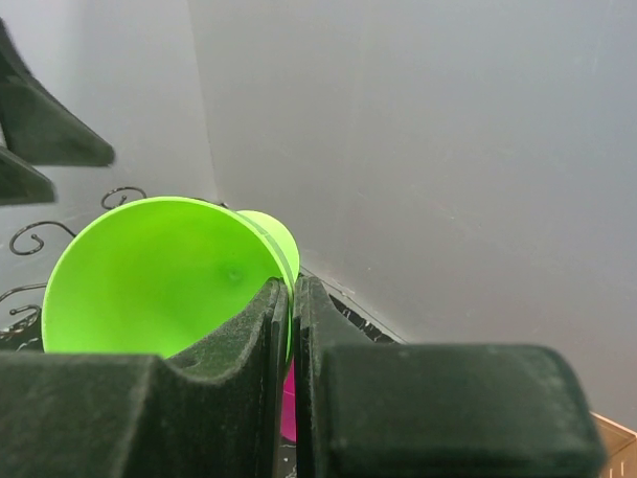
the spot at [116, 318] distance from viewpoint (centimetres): 15.4
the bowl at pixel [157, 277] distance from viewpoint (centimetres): 16.5
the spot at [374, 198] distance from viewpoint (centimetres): 69.0
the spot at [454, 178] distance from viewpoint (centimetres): 57.4
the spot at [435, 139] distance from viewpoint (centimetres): 56.5
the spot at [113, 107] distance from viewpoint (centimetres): 73.4
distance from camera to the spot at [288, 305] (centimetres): 13.1
